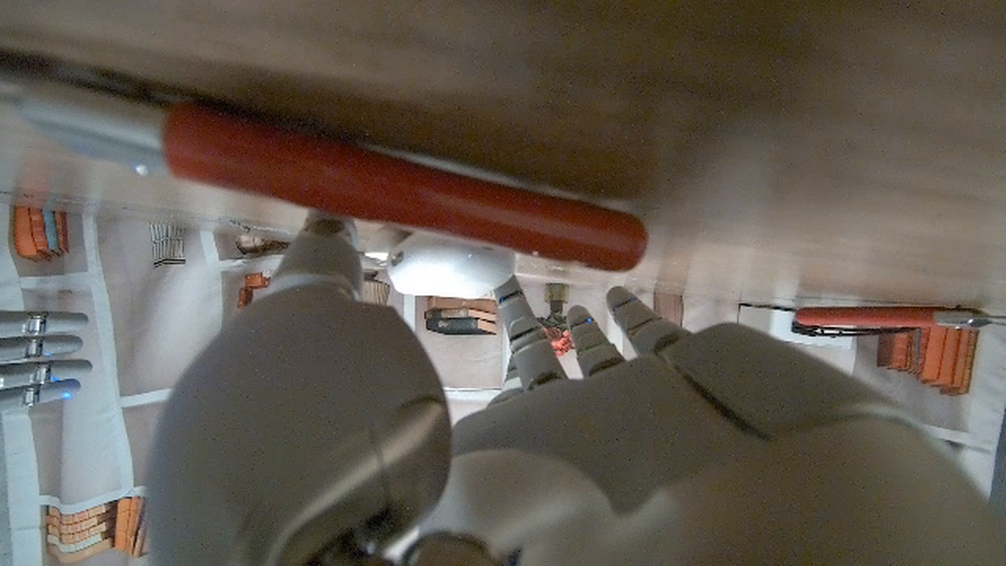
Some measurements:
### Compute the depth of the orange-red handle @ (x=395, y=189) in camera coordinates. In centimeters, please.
5.9 centimeters

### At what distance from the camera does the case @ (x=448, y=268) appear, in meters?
0.140 meters

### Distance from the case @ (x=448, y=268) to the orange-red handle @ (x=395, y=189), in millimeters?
82 millimeters

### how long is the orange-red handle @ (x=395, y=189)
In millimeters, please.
85 millimeters

